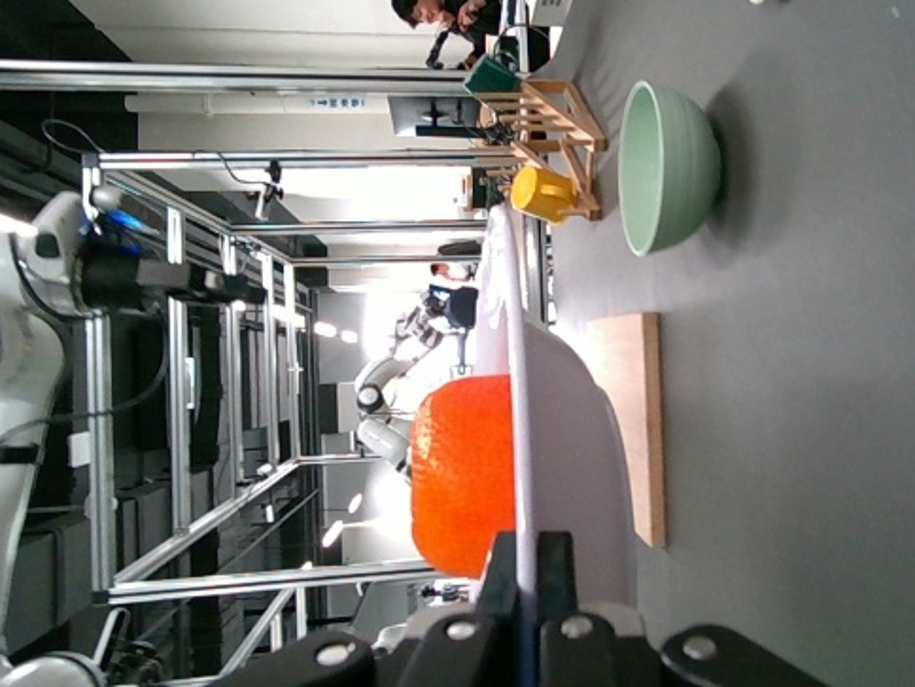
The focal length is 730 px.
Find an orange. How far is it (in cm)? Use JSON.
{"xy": [464, 419], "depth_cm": 21.1}
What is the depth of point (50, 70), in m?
1.35
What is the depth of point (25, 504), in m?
0.82
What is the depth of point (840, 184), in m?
0.39
